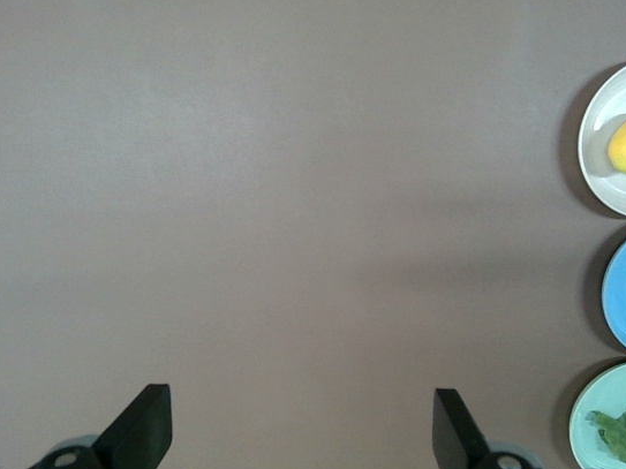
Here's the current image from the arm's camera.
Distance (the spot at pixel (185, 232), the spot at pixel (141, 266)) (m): 0.076
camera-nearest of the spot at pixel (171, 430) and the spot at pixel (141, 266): spot at pixel (171, 430)
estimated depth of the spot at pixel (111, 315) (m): 0.608
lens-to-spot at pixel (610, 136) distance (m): 0.542
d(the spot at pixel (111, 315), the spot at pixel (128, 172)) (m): 0.194
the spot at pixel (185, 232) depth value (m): 0.588
